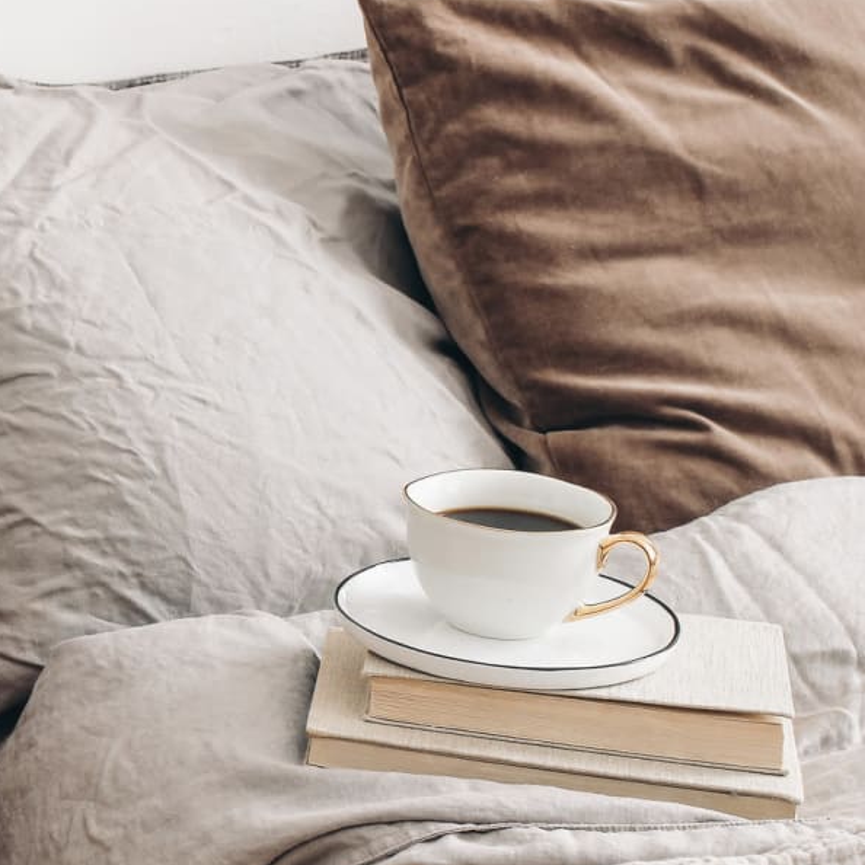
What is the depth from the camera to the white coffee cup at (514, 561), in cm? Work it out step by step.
Opposite edges: (409, 551), (657, 551)
Physical span parallel to the image plane: about 11.5 cm
Span in the image = 657 - 409 = 248 px
Focal length: about 3600 px
Depth = focal length * physical span / span in the image = 3600 * 11.5 / 248 = 166.9 cm
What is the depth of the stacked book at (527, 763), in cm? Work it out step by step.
Opposite edges: (316, 674), (792, 727)
Physical span parallel to the image plane: about 21.8 cm
Span in the image = sqrt((792 - 316)^2 + (727 - 674)^2) = 479 px
Depth = focal length * physical span / span in the image = 3600 * 21.8 / 479 = 163.8 cm
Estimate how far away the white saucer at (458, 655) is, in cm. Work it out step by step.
Opposite edges: (335, 600), (674, 649)
Physical span parallel to the image plane: about 15.8 cm
Span in the image = sqrt((674 - 335)^2 + (649 - 600)^2) = 343 px
Depth = focal length * physical span / span in the image = 3600 * 15.8 / 343 = 165.8 cm
